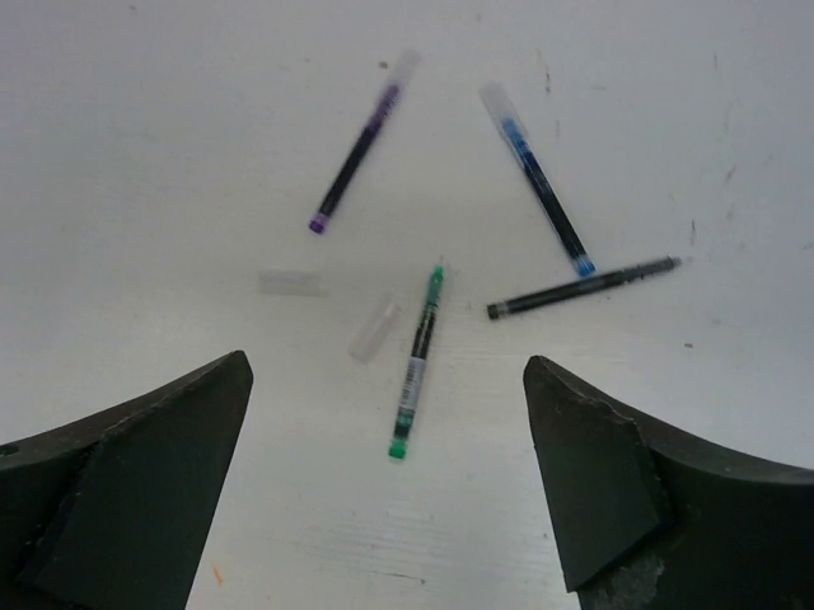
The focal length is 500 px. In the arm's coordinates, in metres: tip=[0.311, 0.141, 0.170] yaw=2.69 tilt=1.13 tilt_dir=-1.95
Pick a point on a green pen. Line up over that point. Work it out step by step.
Green pen: pixel (411, 388)
Spot straight below the gripper: (432, 401)
Gap right in the picture ≈ -0.012 m
Gap up in the picture ≈ 0.007 m
Picture right, in the arm's axes = (cos(yaw), sin(yaw)) = (cos(2.69), sin(2.69)) = (-0.900, 0.436)
Picture up, in the arm's axes = (-sin(yaw), cos(yaw)) = (-0.436, -0.900)
Move = gap right × picture right + gap up × picture up = -0.012 × (-0.900, 0.436) + 0.007 × (-0.436, -0.900) = (0.008, -0.012) m
Goal = tip + move = (0.311, 0.141) + (0.008, -0.012) = (0.319, 0.129) m
Distance to move = √(0.008² + (-0.012)²) = 0.014 m
Lined up already (within 0.02 m)? 0.014 < 0.02, so yes
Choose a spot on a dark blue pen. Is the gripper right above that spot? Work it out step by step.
Dark blue pen: pixel (492, 94)
Spot straight below the gripper: (432, 401)
Gap right in the picture ≈ 0.041 m
Gap up in the picture ≈ 0.200 m
Picture right, in the arm's axes = (cos(yaw), sin(yaw)) = (cos(2.69), sin(2.69)) = (-0.900, 0.436)
Picture up, in the arm's axes = (-sin(yaw), cos(yaw)) = (-0.436, -0.900)
Move = gap right × picture right + gap up × picture up = 0.041 × (-0.900, 0.436) + 0.200 × (-0.436, -0.900) = (-0.124, -0.162) m
Goal = tip + move = (0.311, 0.141) + (-0.124, -0.162) = (0.187, -0.021) m
Distance to move = √((-0.124)² + (-0.162)²) = 0.204 m
Lined up (within 0.02 m)? 0.204 ≥ 0.02, so no
